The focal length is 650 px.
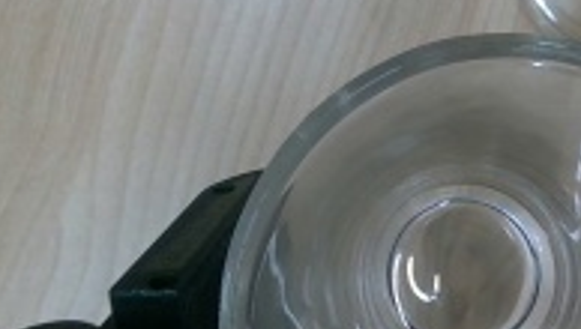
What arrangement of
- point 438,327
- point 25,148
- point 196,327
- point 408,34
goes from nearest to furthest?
point 196,327 → point 438,327 → point 408,34 → point 25,148

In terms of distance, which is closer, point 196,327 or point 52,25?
point 196,327

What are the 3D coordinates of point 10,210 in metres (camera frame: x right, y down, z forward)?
(-0.089, 0.016, 0.233)

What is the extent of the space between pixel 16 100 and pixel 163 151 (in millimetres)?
54

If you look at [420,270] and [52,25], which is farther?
[52,25]

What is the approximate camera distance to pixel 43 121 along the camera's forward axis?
23.4 cm

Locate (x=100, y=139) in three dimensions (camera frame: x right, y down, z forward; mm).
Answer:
(-60, -8, 228)

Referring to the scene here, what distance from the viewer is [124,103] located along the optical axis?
0.748 feet

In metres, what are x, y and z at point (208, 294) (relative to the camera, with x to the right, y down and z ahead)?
(-0.010, 0.016, 0.082)

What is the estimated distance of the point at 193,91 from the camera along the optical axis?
0.223 m

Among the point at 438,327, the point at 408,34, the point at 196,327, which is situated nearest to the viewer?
the point at 196,327

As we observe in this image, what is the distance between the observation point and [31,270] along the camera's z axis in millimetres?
228

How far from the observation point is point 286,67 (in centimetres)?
21.6

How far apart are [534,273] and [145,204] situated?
0.410 ft

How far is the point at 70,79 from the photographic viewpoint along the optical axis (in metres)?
0.234

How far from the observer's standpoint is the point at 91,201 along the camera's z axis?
0.226 m

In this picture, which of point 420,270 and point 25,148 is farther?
point 25,148

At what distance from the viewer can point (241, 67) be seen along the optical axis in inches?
8.66

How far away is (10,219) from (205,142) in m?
0.069

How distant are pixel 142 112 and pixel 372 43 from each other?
0.258 feet

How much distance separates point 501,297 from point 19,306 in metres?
0.154

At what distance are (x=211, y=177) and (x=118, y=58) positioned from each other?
0.170 feet

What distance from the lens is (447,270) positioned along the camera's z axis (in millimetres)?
174
